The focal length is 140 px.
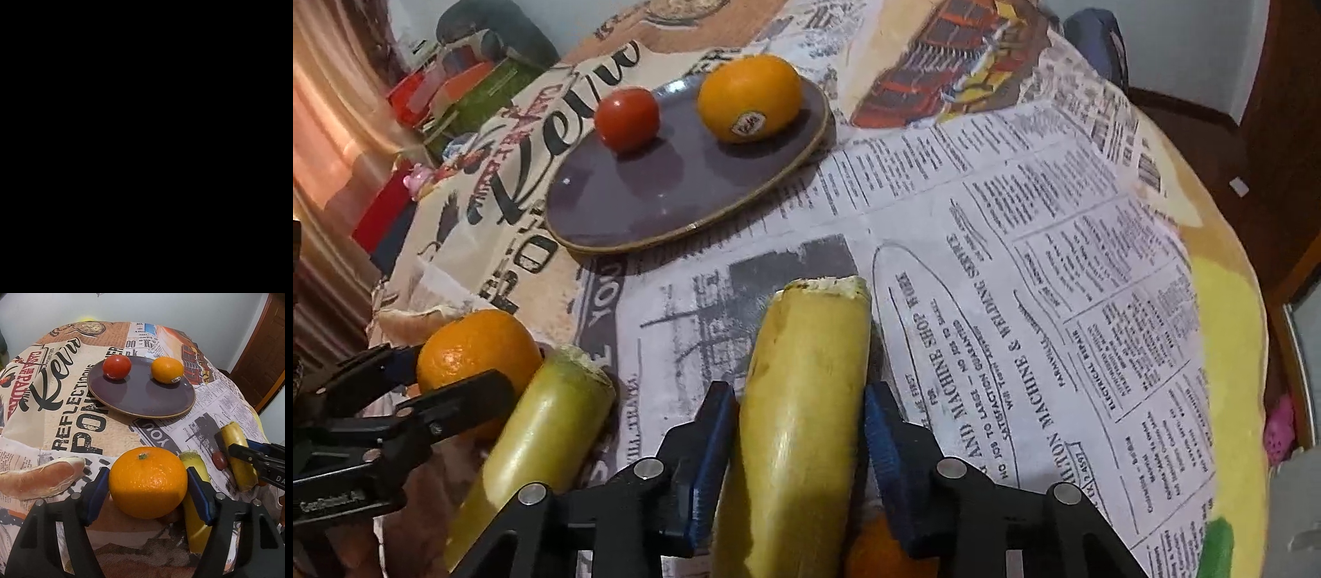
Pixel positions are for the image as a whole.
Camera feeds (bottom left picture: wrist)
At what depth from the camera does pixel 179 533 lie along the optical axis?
0.104 meters

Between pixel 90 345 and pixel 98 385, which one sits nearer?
pixel 98 385

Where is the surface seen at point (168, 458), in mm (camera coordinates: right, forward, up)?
(20, 104, -18)

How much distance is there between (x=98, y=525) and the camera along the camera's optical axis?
4.02 inches

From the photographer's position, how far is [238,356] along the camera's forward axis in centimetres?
141.4

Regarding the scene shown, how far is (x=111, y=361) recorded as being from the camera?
0.195 m

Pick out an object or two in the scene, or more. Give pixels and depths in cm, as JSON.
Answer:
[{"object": "small dark red fruit", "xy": [220, 461], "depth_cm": 16.8}, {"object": "tomato", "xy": [116, 367], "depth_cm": 19.8}, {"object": "purple plate", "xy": [142, 396], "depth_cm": 21.2}, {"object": "printed tablecloth", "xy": [39, 429], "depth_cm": 15.1}, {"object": "peeled citrus segment", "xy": [39, 479], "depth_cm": 9.4}]

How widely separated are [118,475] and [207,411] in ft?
0.695

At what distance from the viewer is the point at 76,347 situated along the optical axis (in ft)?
0.881

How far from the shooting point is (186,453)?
5.52 inches

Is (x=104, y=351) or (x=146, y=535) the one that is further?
(x=104, y=351)

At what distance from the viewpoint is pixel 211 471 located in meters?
0.162

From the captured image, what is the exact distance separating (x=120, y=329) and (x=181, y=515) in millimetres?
585

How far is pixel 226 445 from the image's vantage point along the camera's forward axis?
0.174m

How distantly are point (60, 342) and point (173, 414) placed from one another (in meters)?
0.394

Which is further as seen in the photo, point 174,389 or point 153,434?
point 174,389

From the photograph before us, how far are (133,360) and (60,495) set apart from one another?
28.5cm

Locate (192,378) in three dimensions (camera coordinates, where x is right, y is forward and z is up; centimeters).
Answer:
(11.8, 28.9, 13.6)
